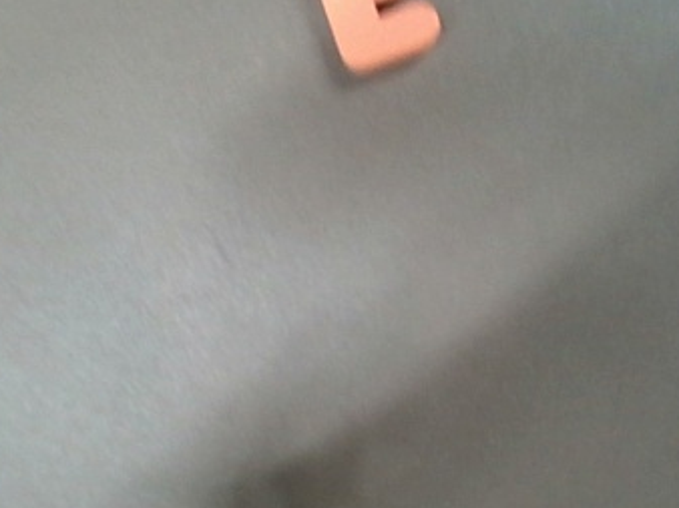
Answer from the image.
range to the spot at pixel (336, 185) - 16 centimetres
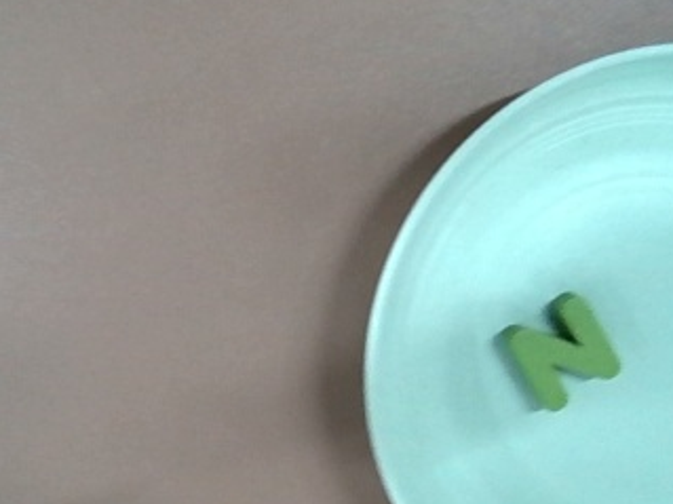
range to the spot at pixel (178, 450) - 27 centimetres
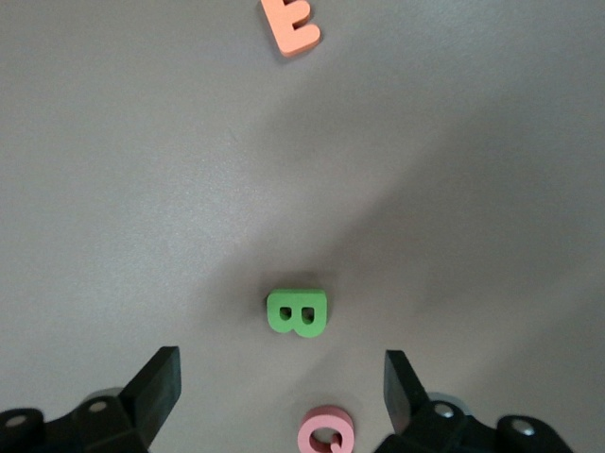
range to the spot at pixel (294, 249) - 19 centimetres
